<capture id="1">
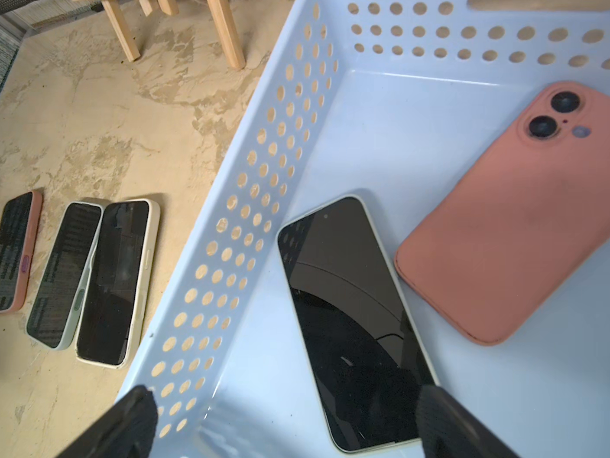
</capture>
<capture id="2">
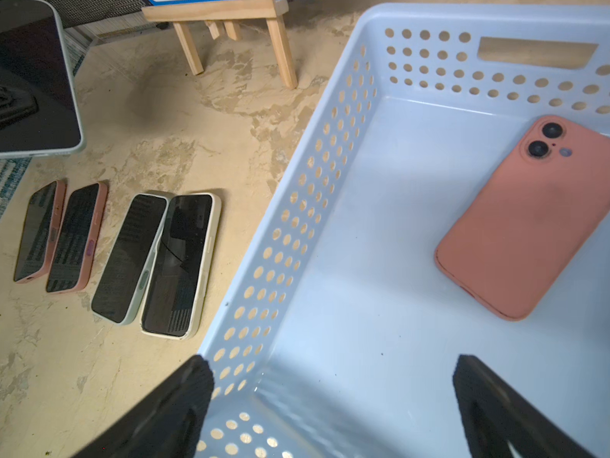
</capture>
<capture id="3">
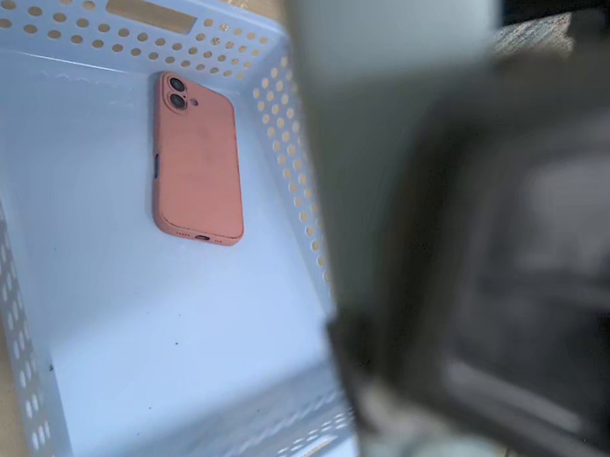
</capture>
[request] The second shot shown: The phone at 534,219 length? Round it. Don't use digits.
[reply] Fifteen centimetres
